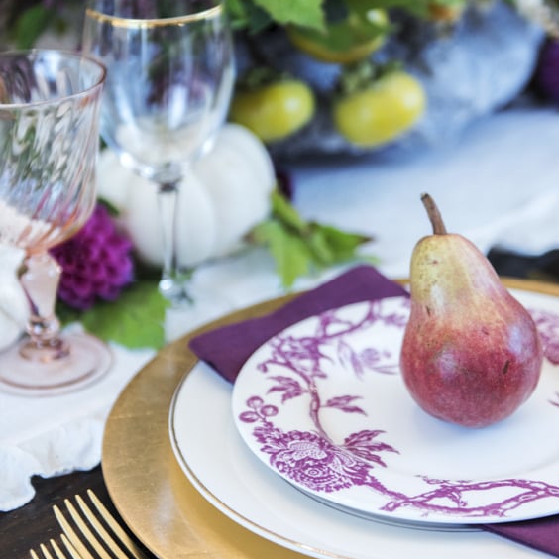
**Question:** Give me the width of the red pear, please. No need to be exact.
**Answer:** 0.06 m.

**Question:** How long is the white pumpkin at pixel (201,198) please? No need to be exact.
**Answer:** 0.10 m.

**Question:** Distance between the wine glass stem at pixel (170,248) and the green tomato at pixel (381,110) please
No need to be exact.
**Answer:** 0.23 m.

**Question:** The red pear length? No need to be exact.
**Answer:** 0.11 m.

**Question:** What size is the green tomato at pixel (381,110) along its longest edge? No need to be exact.
**Answer:** 0.07 m.

**Question:** Give the 3D distance separating the yellow fruit in arrangement at pixel (344,38) and the red pear at pixel (465,334). No need to be exact.
**Answer:** 0.39 m.

